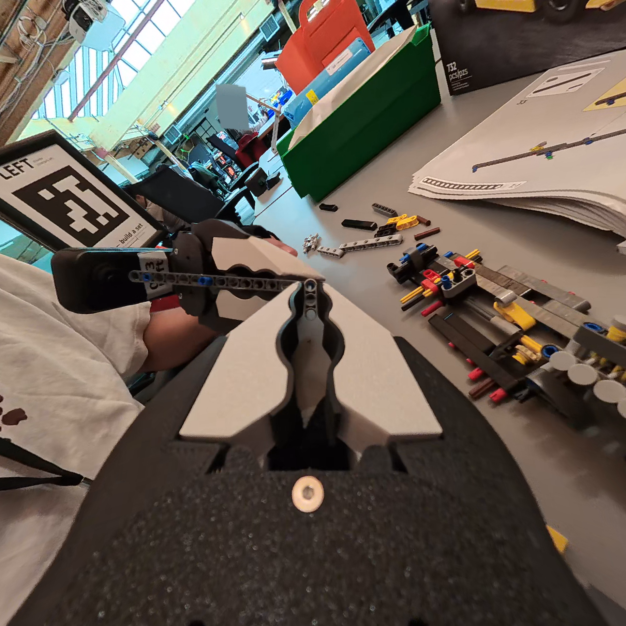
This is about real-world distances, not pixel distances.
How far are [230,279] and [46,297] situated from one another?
1.037 ft

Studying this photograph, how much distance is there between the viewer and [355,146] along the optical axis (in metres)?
0.456

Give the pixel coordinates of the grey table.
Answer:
[522,463]

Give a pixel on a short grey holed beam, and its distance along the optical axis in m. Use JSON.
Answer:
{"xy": [309, 300], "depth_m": 0.145}

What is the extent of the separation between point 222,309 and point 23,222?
62.0 centimetres

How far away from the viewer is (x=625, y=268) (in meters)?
0.145

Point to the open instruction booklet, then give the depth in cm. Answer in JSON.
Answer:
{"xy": [528, 162], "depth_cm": 23.0}

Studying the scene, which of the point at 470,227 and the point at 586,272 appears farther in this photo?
the point at 470,227

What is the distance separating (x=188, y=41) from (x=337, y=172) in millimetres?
6841

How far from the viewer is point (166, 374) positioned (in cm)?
49.6

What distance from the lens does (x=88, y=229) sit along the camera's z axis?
2.016 ft

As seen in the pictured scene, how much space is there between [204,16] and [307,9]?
5.884 metres

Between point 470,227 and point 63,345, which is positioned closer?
point 470,227

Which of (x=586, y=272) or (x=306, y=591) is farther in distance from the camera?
(x=586, y=272)

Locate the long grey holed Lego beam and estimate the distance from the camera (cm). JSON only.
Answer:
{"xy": [216, 281], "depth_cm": 17.1}

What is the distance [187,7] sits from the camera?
4650 mm

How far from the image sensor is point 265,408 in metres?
0.070

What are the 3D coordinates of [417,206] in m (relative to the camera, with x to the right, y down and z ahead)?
(0.120, -0.122, 0.302)

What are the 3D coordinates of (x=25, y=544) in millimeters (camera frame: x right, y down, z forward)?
(-202, 162, 184)

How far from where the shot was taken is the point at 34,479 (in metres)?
0.204

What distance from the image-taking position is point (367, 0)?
4.395m
